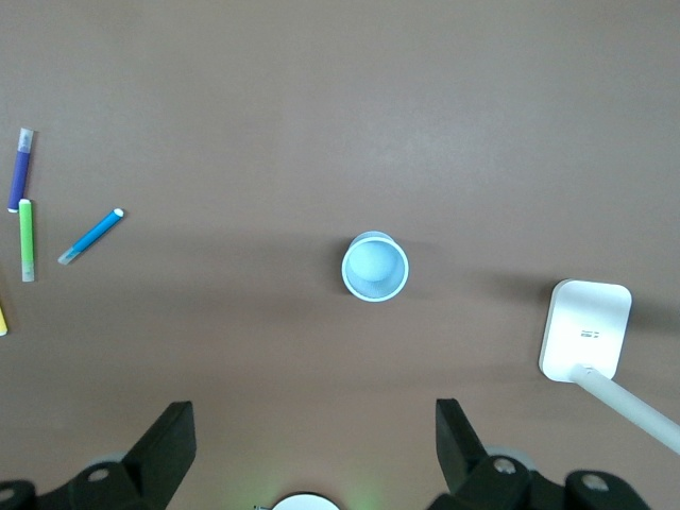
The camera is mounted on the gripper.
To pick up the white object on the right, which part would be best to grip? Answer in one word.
handle

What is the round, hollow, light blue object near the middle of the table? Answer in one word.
cup

Work out how far the blue cup at (374, 267) is from the camera's viewpoint. (Unit: m)
Close to 0.650 m.

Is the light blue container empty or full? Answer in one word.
empty

